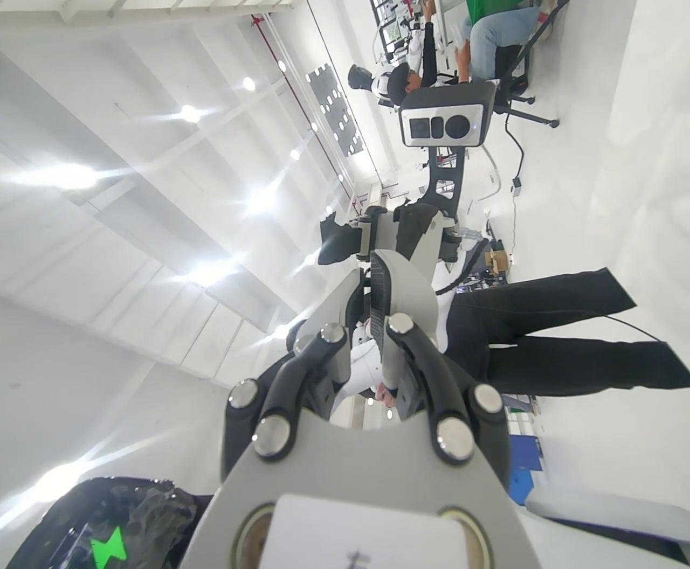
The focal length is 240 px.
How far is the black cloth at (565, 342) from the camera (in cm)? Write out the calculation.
Actual size ≈ 34.4 cm
Edges: (561, 275), (569, 395)
Apparent size = √((569 − 561)² + (395 − 275)²) = 120 px
Depth = focal length × actual size / apparent size = 240 × 34.4 / 120 = 68.8 cm
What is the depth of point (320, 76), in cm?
594.6
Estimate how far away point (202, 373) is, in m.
3.911
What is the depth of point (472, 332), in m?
0.755
